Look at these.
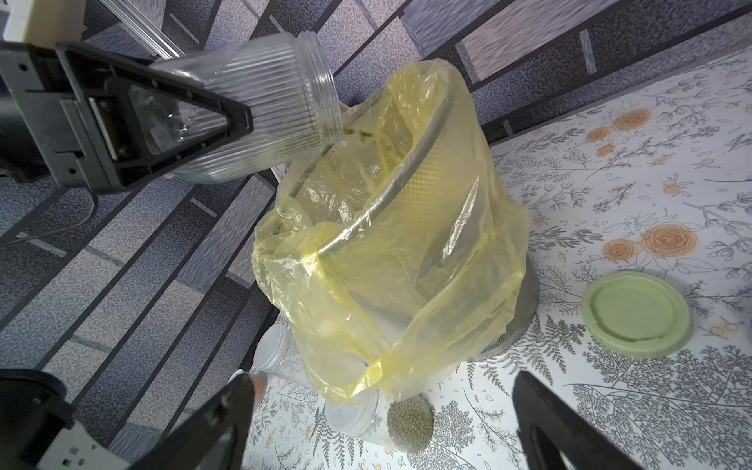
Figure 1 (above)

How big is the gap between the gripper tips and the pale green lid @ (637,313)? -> The gap is 30.0 cm.
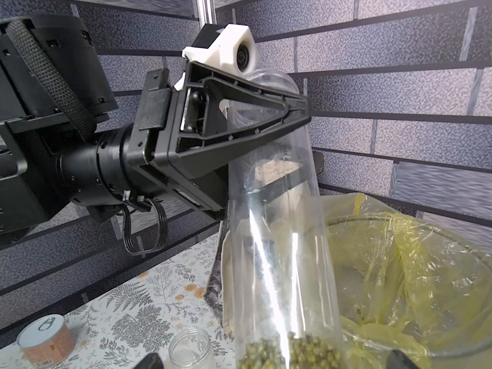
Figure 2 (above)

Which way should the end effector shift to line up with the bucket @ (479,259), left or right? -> Right, I think.
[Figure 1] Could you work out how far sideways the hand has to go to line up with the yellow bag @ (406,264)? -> 1.8 cm to the right, roughly.
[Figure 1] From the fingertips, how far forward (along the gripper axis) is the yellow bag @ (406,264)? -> 9.6 cm along the approach axis.
